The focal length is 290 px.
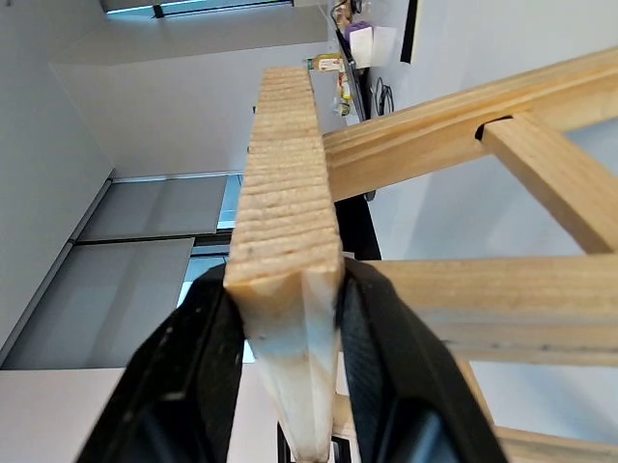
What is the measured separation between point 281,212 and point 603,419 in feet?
0.911

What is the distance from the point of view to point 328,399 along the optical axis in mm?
130

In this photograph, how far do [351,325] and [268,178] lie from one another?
0.057 m

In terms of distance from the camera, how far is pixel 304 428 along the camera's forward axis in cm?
14.8

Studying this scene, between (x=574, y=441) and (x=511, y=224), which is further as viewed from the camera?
(x=511, y=224)

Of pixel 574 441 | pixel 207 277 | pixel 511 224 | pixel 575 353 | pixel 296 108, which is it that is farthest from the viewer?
pixel 511 224

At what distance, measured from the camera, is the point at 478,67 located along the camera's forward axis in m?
0.329

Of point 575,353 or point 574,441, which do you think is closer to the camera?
point 575,353

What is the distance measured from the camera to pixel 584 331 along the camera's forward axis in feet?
0.303

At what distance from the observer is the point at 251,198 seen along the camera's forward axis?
9.6 centimetres

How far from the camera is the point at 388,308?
2.60 inches

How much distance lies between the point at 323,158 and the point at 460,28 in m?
0.392

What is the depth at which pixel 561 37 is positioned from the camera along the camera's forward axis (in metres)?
0.215

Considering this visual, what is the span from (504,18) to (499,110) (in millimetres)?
218

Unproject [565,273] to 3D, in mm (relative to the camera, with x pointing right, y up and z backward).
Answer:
(87, -8, -96)

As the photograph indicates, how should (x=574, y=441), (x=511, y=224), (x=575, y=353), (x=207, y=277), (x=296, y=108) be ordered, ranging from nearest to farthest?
(x=207, y=277), (x=575, y=353), (x=296, y=108), (x=574, y=441), (x=511, y=224)

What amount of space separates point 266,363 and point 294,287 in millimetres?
38

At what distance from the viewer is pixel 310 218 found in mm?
88

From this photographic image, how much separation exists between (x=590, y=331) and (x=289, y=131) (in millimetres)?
125

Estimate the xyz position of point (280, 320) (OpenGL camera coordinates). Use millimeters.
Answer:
(-6, -21, -85)

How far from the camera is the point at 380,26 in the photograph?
0.704 m

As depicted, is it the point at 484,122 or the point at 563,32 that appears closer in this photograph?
the point at 484,122

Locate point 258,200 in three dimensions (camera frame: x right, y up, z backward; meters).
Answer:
(-0.014, 0.016, -0.095)
